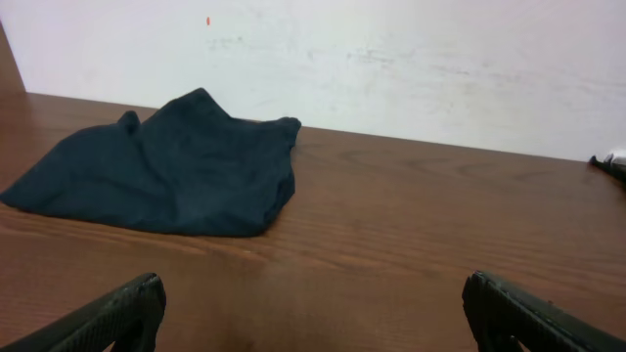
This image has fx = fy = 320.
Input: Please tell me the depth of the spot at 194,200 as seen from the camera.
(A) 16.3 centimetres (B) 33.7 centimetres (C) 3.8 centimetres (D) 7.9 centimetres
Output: B
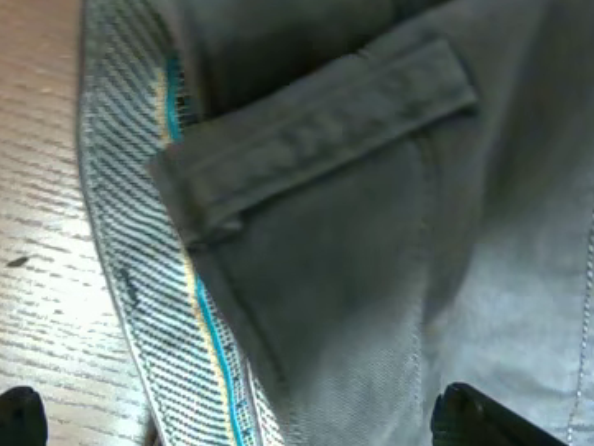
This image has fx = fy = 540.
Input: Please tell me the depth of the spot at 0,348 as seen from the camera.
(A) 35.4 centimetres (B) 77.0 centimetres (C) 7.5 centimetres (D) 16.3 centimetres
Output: D
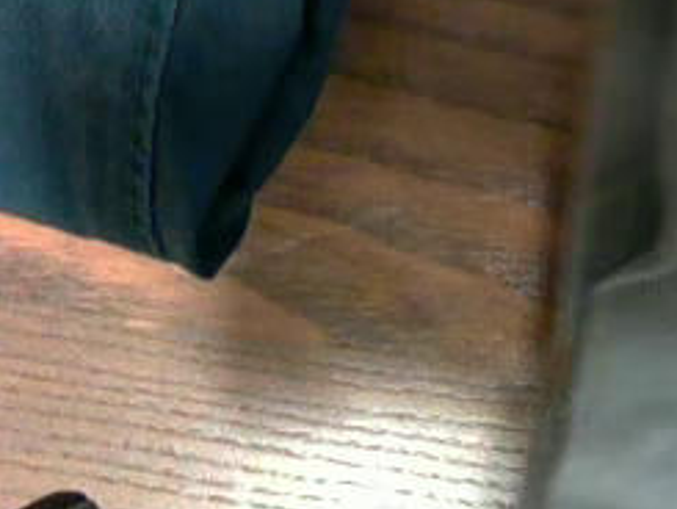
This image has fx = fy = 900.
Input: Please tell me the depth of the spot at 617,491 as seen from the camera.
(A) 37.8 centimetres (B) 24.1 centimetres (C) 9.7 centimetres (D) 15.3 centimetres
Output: D
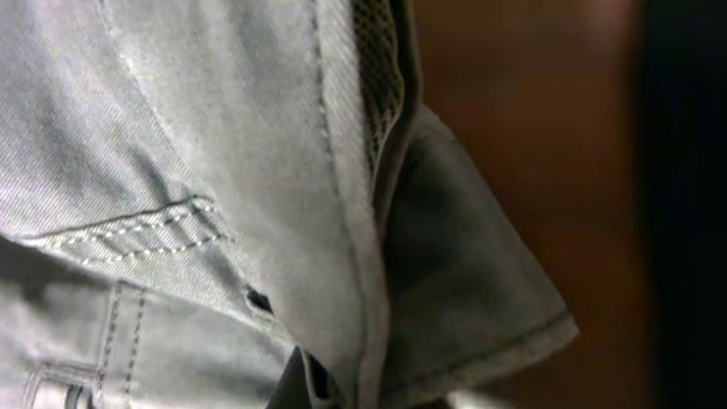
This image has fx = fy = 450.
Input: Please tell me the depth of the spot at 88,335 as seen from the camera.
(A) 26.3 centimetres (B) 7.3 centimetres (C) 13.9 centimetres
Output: C
